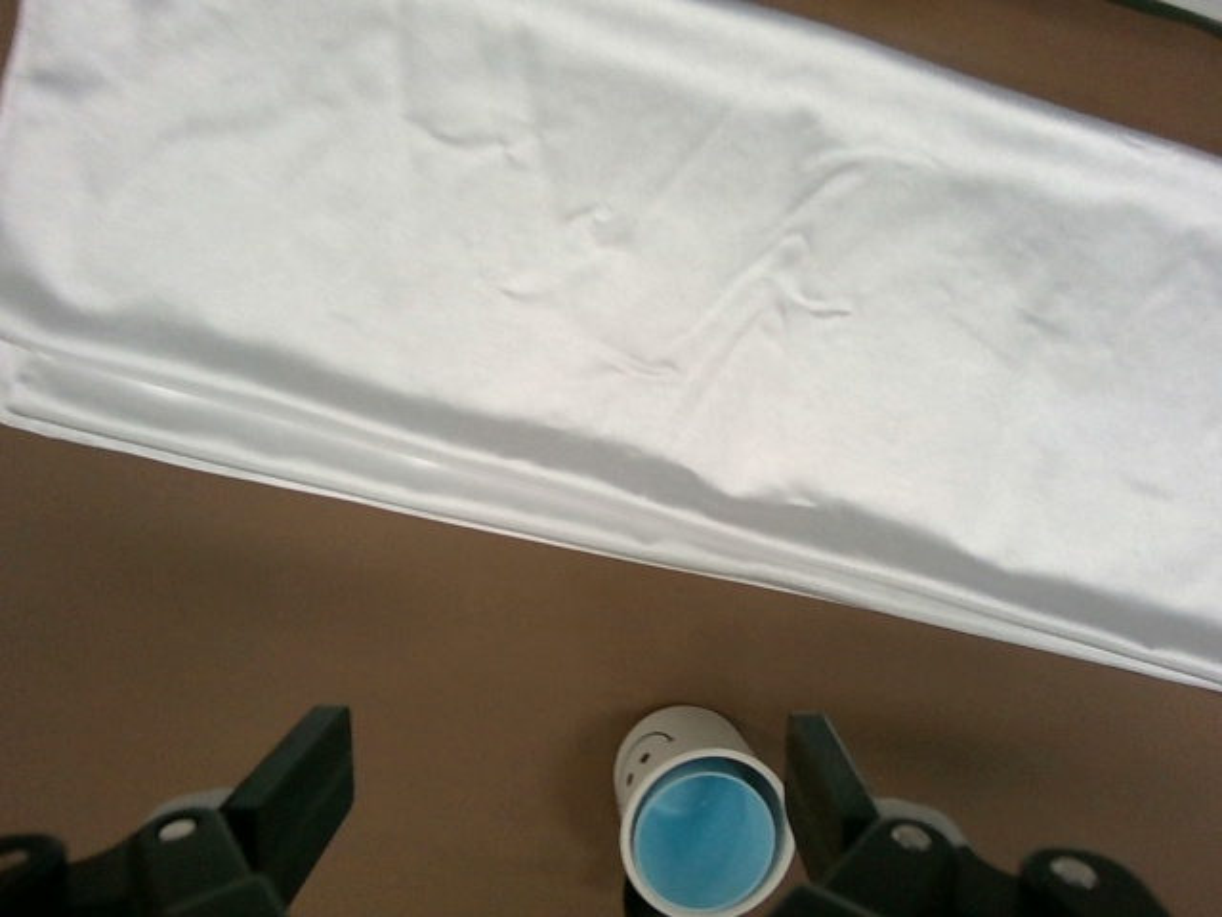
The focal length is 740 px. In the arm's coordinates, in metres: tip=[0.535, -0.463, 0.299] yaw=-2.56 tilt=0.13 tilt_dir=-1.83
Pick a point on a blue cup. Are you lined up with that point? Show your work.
Blue cup: pixel (707, 826)
Going straight down, the gripper lands at: (553, 567)
Error right in the image ≈ 0.080 m
Error up in the image ≈ -0.134 m
Image right, in the arm's axes = (cos(yaw), sin(yaw)) = (cos(-2.56), sin(-2.56)) = (-0.836, -0.549)
Image up, in the arm's axes = (-sin(yaw), cos(yaw)) = (0.549, -0.836)
Move = error right × image right + error up × image up = 0.080 × (-0.836, -0.549) + (-0.134) × (0.549, -0.836) = (-0.140, 0.068) m
New position = tip + move = (0.535, -0.463) + (-0.140, 0.068) = (0.395, -0.395) m
Distance to move = √((-0.140)² + 0.068²) = 0.156 m
Lined up (within 0.02 m)? 0.156 ≥ 0.02, so no
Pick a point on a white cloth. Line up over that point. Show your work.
White cloth: pixel (732, 291)
Going straight down, the gripper lands at: (553, 567)
Error right in the image ≈ 0.116 m
Error up in the image ≈ 0.173 m
Image right, in the arm's axes = (cos(yaw), sin(yaw)) = (cos(-2.56), sin(-2.56)) = (-0.836, -0.549)
Image up, in the arm's axes = (-sin(yaw), cos(yaw)) = (0.549, -0.836)
Move = error right × image right + error up × image up = 0.116 × (-0.836, -0.549) + 0.173 × (0.549, -0.836) = (-0.002, -0.208) m
New position = tip + move = (0.535, -0.463) + (-0.002, -0.208) = (0.533, -0.671) m
Distance to move = √((-0.002)² + (-0.208)²) = 0.208 m
Lined up before moving (within 0.02 m)? 0.208 ≥ 0.02, so no
